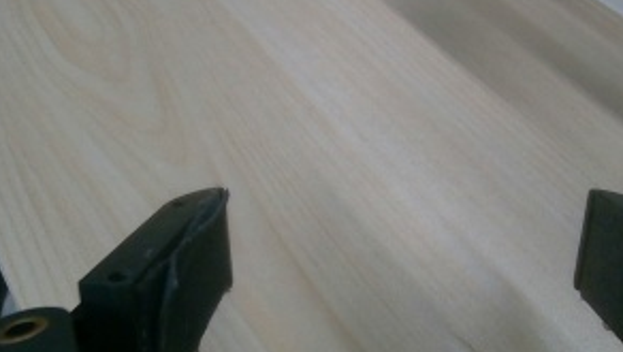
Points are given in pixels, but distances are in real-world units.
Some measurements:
The straight-line distance between pixel (252, 208) and pixel (491, 282) is 74 mm.
Taking pixel (24, 331) as the reference, pixel (491, 282) is farther away by 60 mm.
Between pixel (50, 50) and pixel (141, 254), the distance is 151 mm.
As far as I can tell, pixel (141, 254) is 72 mm from the camera.
Of pixel (280, 52) and pixel (252, 208), the more remote from the camera is pixel (280, 52).
